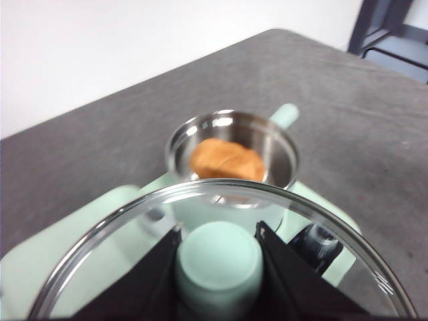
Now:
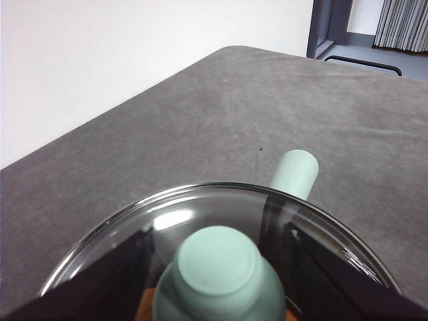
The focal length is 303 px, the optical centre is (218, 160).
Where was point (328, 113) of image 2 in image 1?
[334, 93]
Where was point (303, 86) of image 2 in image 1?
[323, 70]
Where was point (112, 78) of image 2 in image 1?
[186, 43]
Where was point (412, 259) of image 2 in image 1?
[349, 182]
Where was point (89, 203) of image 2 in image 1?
[165, 121]
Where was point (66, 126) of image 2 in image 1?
[152, 72]
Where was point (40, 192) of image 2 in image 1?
[137, 110]
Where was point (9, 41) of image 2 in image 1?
[131, 11]
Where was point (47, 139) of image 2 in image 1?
[139, 79]
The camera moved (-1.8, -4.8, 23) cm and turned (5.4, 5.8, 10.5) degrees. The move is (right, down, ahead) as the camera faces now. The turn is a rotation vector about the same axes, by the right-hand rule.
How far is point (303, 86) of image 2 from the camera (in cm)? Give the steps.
Same point in image 1: (323, 70)
Lens distortion: small
With the camera's turn undone = (323, 70) rotated by (-5.4, -5.8, -10.5) degrees = (273, 88)
Shift in x = 273 - 303 = -30 px
Pixels from centre = 273 - 218 = 55 px
Depth = (focal length · move right - pixels from centre · move ahead) / shift = (303 · (-1.8) - 55 · 23) / (-30) = (-545.4 - 1265) / (-30) = -1810.4 / (-30) = 60.3 cm
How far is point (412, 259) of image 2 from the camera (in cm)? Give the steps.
Same point in image 1: (349, 182)
Lens distortion: small
With the camera's turn undone = (349, 182) rotated by (-5.4, -5.8, -10.5) degrees = (319, 189)
Shift in x = 319 - 412 = -93 px
Pixels from centre = 319 - 218 = 101 px
Depth = (focal length · move right - pixels from centre · move ahead) / shift = (303 · (-1.8) - 101 · 23) / (-93) = (-545.4 - 2323) / (-93) = -2868.4 / (-93) = 30.8 cm
